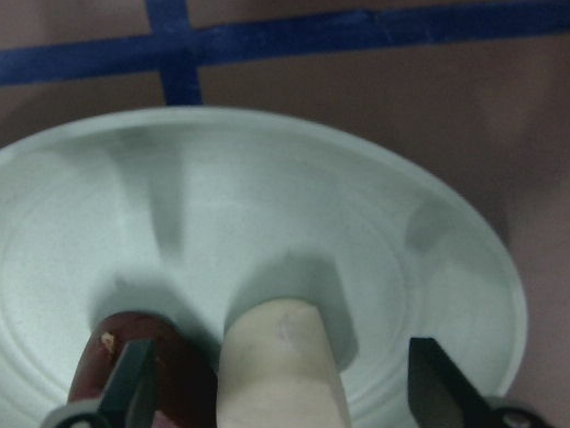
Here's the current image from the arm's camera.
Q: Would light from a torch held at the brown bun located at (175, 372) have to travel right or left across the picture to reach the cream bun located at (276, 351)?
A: right
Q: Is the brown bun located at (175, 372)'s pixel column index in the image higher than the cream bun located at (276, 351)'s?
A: no
